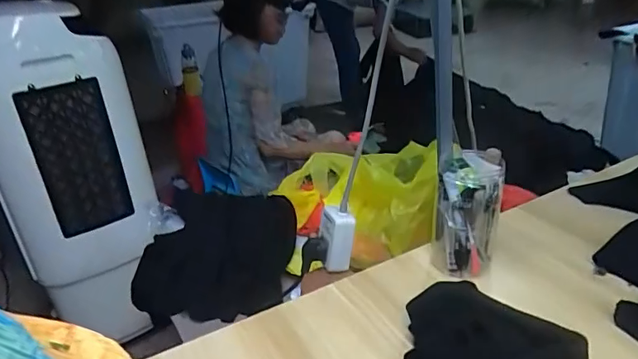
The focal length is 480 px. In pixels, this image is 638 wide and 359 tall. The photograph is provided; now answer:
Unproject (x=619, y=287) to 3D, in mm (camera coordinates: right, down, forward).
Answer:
(375, 135, 593)

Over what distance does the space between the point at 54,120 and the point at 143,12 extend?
5.800 ft

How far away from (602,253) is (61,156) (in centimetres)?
109.4

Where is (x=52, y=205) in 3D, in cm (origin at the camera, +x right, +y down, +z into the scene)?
(-64.5, 6.3, 114.9)

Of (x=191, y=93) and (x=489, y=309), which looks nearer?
(x=489, y=309)

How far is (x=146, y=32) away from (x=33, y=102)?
1632 millimetres

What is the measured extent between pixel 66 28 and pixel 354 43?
6.543 feet

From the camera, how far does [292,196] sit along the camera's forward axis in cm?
99.1

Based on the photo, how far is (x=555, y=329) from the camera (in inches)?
17.05

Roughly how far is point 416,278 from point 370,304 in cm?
7.6

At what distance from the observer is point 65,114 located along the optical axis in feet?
3.629

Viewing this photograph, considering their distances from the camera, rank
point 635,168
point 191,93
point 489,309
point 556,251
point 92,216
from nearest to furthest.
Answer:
point 489,309 < point 556,251 < point 635,168 < point 92,216 < point 191,93

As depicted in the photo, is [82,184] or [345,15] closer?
[82,184]

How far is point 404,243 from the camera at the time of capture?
79.9 cm

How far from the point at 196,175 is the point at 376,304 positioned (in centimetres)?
182.8

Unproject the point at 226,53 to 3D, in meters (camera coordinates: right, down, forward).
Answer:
(-0.326, -0.441, 1.664)

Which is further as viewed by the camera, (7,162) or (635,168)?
(7,162)

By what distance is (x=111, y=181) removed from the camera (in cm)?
121.6

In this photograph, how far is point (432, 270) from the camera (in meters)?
0.633

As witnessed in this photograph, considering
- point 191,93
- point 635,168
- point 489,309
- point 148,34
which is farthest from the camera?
point 148,34

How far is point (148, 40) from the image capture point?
2511 mm

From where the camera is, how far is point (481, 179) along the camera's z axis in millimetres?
584

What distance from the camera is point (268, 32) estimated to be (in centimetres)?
167.0
